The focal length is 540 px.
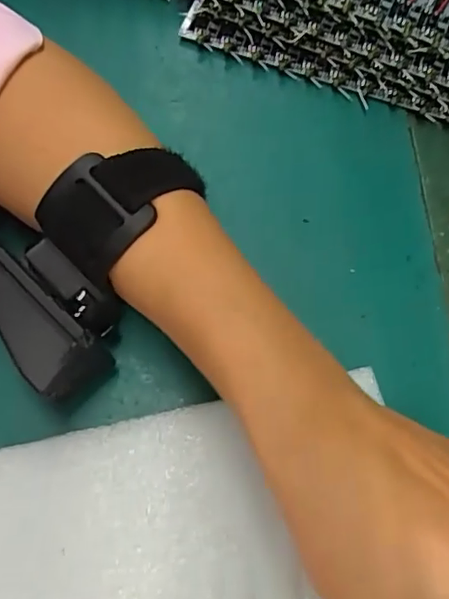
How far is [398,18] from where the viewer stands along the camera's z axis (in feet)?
0.900

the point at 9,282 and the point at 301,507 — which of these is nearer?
the point at 301,507

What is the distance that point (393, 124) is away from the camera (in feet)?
0.941

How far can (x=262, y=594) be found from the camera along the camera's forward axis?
0.624ft

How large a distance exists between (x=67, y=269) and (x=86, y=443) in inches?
2.60

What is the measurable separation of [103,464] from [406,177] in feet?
0.648

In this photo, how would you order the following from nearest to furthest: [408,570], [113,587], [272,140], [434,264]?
[408,570] < [113,587] < [434,264] < [272,140]

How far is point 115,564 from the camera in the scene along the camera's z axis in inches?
7.66

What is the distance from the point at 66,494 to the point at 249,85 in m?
0.223

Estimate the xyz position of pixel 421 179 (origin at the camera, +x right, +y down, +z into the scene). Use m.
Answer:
(0.103, -0.063, 0.274)

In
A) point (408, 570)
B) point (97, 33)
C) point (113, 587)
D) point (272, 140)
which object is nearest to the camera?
point (408, 570)

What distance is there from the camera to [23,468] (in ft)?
0.672

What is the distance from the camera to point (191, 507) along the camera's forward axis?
20.2cm

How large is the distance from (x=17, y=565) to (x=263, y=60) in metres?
0.262

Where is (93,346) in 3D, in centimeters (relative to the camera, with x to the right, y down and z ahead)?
(-4.6, 1.6, 19.4)

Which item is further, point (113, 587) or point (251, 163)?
point (251, 163)

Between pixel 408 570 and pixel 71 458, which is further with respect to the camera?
pixel 71 458

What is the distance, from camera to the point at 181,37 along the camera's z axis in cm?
29.9

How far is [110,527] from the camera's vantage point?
19.8 centimetres

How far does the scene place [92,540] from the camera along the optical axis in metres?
0.197

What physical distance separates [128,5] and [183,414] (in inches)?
9.57

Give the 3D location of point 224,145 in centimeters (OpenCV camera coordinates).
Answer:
(0.0, -8.1, 28.2)

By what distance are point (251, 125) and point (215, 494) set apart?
18.6cm
